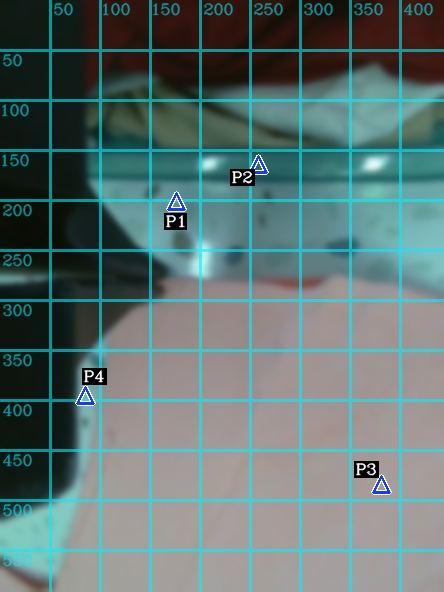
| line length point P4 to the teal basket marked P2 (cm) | 24 |
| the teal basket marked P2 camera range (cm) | 19 |
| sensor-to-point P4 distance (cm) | 31 |
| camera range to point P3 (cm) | 26 |
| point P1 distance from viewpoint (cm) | 26 |
